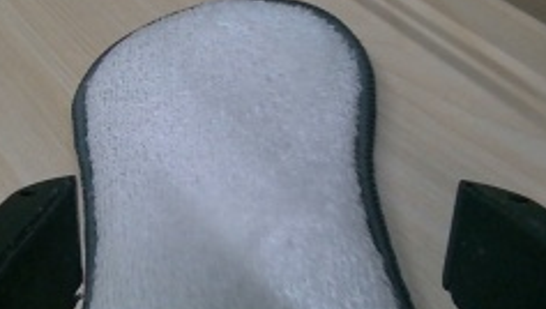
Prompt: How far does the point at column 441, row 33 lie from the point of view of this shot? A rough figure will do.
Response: It's roughly 18cm from the lens.

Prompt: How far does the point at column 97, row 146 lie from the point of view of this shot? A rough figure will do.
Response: It's roughly 17cm from the lens.

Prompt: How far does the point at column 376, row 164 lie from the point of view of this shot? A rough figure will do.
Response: It's roughly 16cm from the lens.

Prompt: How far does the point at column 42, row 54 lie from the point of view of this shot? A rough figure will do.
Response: It's roughly 19cm from the lens.

